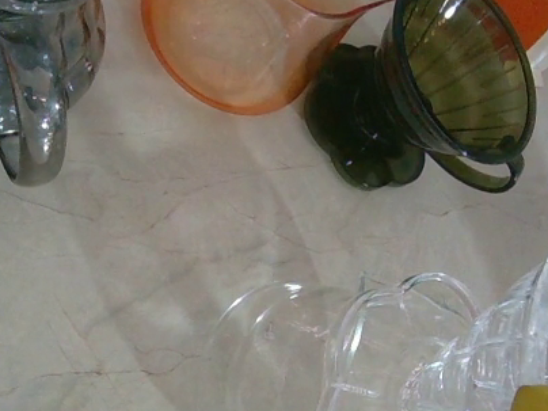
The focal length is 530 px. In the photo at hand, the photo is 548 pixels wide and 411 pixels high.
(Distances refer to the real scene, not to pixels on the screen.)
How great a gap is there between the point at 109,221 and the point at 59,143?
0.245ft

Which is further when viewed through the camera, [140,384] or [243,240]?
[243,240]

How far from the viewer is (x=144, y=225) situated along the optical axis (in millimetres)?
250

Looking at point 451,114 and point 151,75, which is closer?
point 151,75

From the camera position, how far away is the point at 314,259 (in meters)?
0.297

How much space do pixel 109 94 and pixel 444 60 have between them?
0.636ft

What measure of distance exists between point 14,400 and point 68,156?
0.106m

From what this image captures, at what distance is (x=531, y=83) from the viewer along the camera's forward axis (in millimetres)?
302

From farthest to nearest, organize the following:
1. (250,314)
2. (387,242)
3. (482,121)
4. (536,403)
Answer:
1. (387,242)
2. (482,121)
3. (250,314)
4. (536,403)

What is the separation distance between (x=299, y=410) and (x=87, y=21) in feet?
0.680

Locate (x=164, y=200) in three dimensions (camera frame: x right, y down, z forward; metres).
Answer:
(-0.054, -0.003, 0.258)

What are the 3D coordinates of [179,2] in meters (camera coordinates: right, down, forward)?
(-0.051, -0.109, 0.285)

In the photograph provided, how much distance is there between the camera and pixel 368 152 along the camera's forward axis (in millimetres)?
320

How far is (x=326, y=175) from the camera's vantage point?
316 mm

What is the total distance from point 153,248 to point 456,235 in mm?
213

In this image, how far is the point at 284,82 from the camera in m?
0.302

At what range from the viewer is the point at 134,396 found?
229 millimetres

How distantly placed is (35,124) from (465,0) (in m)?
0.241

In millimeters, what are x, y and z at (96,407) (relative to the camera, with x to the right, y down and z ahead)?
(-75, 86, 219)

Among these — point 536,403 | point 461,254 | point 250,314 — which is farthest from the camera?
point 461,254

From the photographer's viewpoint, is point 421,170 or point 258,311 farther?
point 421,170

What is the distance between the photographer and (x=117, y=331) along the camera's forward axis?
0.231m

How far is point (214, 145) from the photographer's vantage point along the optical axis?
0.921 ft
